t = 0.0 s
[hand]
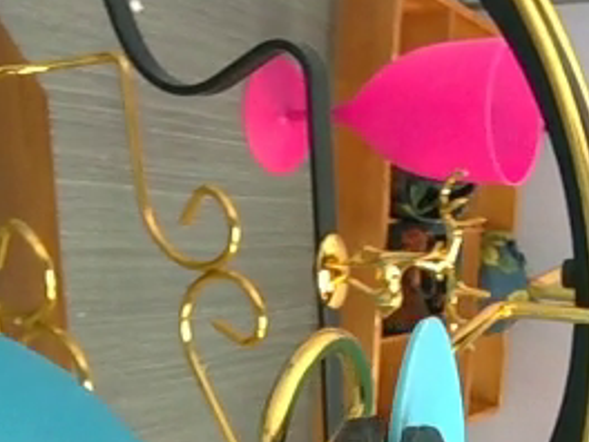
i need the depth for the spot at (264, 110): about 570mm
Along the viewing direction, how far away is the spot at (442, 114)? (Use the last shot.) about 488mm
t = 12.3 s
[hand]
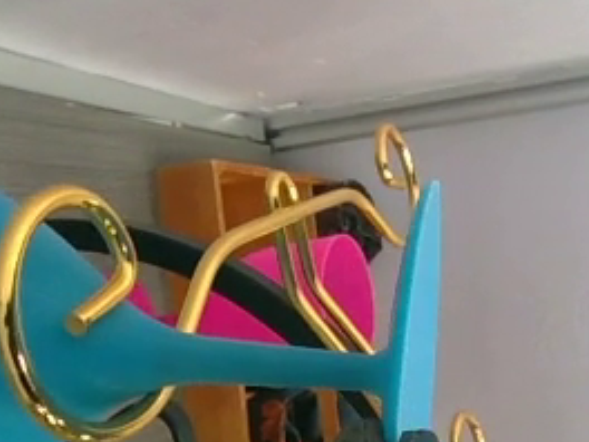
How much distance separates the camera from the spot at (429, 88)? about 811mm
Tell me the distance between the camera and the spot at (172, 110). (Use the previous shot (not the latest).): about 504mm
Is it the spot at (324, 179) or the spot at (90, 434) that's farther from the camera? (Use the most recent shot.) the spot at (324, 179)
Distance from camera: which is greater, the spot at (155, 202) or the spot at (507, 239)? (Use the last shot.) the spot at (507, 239)
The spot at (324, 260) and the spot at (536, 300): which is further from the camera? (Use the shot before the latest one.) the spot at (324, 260)
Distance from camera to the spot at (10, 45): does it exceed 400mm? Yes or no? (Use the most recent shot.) yes
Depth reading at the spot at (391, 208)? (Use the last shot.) about 865mm
